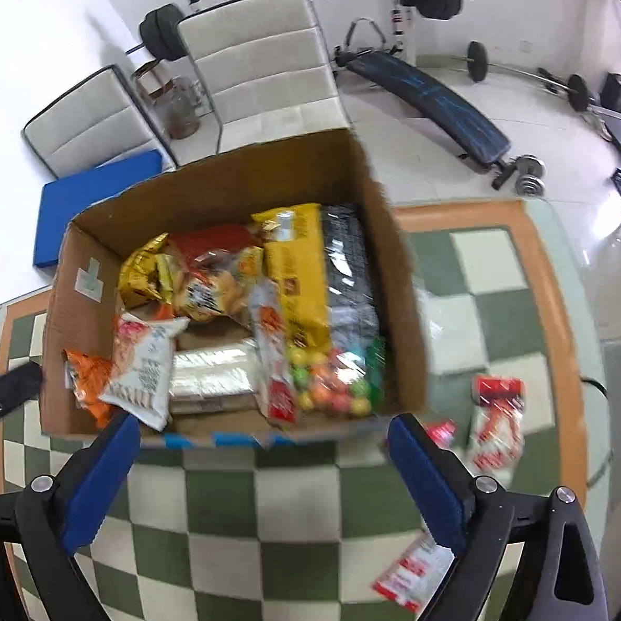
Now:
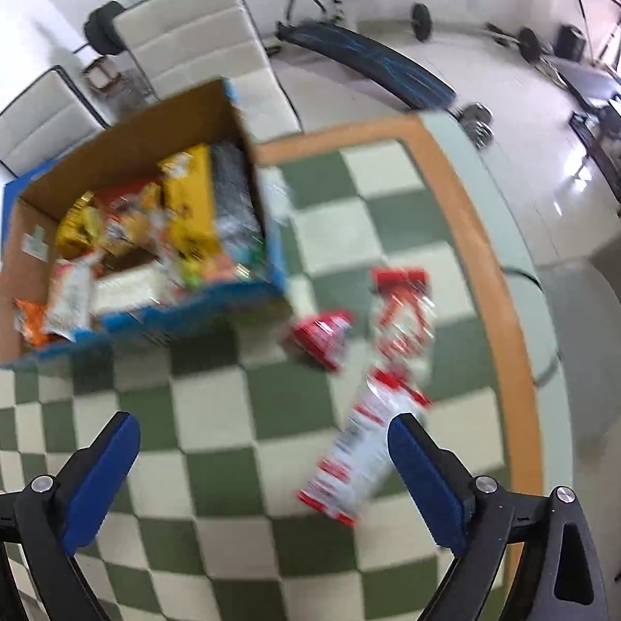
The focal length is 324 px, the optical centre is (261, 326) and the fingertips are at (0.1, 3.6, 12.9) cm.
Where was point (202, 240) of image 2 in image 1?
[310, 326]
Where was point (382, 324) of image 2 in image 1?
[481, 438]
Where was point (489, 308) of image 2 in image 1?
[566, 420]
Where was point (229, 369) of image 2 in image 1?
[323, 467]
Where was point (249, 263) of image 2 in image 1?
[363, 363]
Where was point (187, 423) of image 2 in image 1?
[268, 514]
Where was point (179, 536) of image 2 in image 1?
[240, 611]
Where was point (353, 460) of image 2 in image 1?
[431, 559]
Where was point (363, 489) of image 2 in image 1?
[435, 582]
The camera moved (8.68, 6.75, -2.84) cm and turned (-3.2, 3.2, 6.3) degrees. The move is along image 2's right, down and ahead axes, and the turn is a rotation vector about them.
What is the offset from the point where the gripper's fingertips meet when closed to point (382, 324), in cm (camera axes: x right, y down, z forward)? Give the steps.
In image 1: (481, 438)
Lens distortion: too large to triangulate
Estimated depth ≈ 28.6 cm
Right of the camera ≈ 11.3 cm
Down from the camera ≈ -0.2 cm
Offset = (right, down, depth) − fingertips = (11.3, -0.2, 28.6) − (0.1, 3.6, 12.9) = (11.2, -3.8, 15.7) cm
Between the fingers? no
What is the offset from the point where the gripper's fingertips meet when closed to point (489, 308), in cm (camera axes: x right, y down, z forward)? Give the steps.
In image 1: (566, 420)
Lens distortion: too large to triangulate
Estimated depth ≈ 25.9 cm
Right of the camera ≈ 22.4 cm
Down from the camera ≈ -1.7 cm
Offset = (right, down, depth) − fingertips = (22.4, -1.7, 25.9) − (0.1, 3.6, 12.9) = (22.3, -5.3, 13.0) cm
Between the fingers? no
